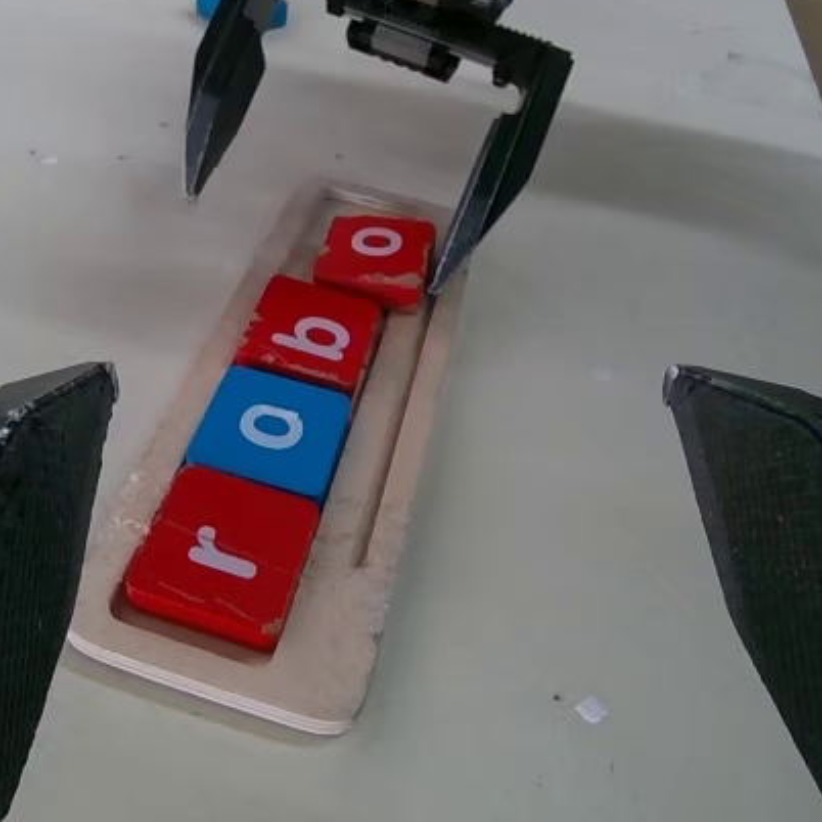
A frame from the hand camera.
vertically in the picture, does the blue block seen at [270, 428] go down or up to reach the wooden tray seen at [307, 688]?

Down

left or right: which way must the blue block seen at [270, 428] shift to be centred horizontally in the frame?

Right

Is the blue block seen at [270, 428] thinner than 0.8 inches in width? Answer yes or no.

No

